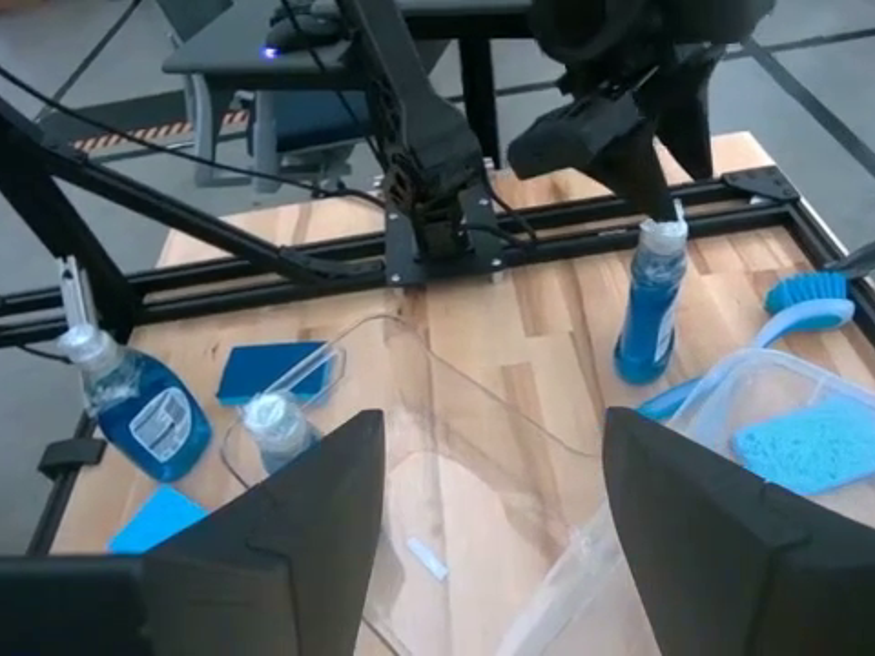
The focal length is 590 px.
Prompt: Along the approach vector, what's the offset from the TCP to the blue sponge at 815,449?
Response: Roughly 290mm.

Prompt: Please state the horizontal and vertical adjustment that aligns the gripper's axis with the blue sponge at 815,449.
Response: Right 270mm; down 182mm.

